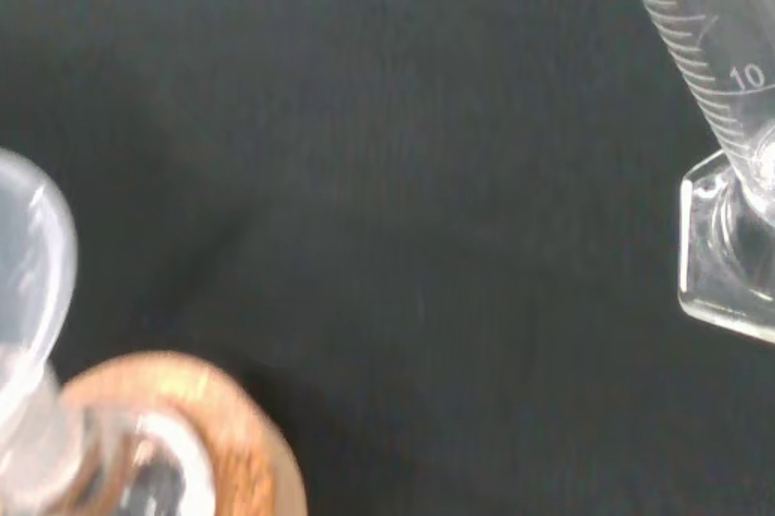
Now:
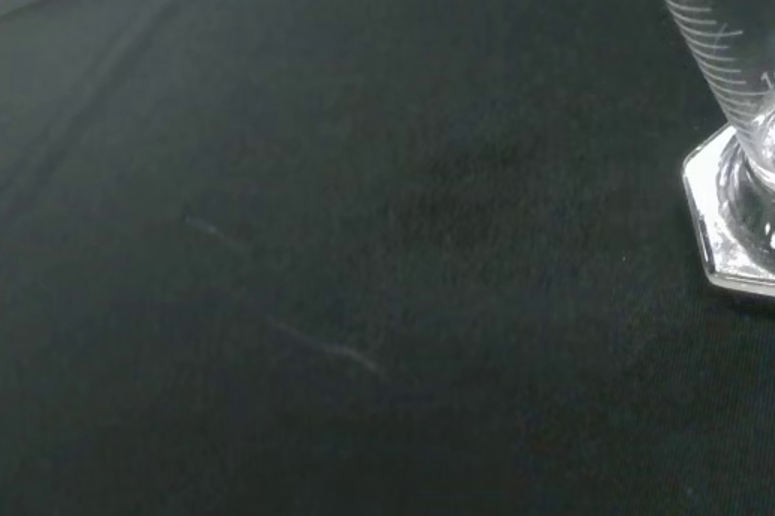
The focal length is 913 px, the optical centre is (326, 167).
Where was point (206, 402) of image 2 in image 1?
[272, 11]
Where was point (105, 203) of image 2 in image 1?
out of view
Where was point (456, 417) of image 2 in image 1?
[463, 38]
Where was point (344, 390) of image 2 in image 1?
[383, 15]
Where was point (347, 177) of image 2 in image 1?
out of view
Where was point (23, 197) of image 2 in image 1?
out of view
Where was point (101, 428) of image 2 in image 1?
[180, 17]
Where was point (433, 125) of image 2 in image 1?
out of view
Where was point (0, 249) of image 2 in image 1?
out of view
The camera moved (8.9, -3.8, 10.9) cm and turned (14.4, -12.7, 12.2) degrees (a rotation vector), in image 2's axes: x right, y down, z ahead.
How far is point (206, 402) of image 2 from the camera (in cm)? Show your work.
Same point in image 1: (272, 11)
Lens distortion: small
Corrected for the turn = (272, 11) rotated by (-14.4, 12.7, -12.2) degrees = (467, 234)
Parallax in x = 467 - 206 = 261 px
Pixels from centre = 467 - 326 = 141 px
Depth = (focal length × move right - pixels from centre × move ahead) / parallax = (913 × 8.9 - 141 × 10.9) / 261 = (8125.7 - 1536.9) / 261 = 6588.8 / 261 = 25.2 cm
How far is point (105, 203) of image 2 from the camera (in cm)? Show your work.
Same point in image 1: out of view, so can't triangulate
Estimated depth ≈ 36.6 cm
